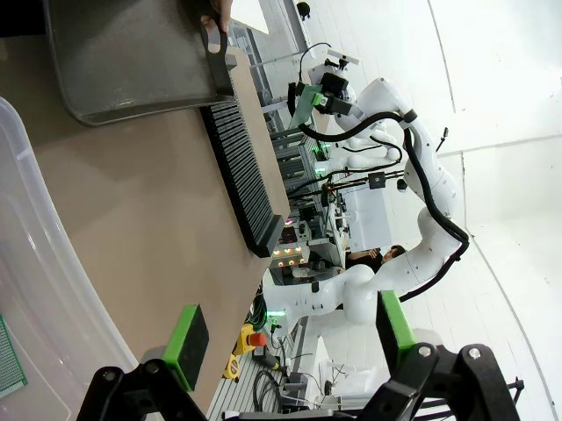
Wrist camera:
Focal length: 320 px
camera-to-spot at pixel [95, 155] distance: 34 cm.
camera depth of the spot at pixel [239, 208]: 70 cm.
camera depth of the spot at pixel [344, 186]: 280 cm.
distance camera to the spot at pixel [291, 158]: 267 cm.
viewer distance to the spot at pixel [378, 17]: 340 cm.
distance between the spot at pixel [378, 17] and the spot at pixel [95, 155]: 419 cm.
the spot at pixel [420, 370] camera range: 9 cm.
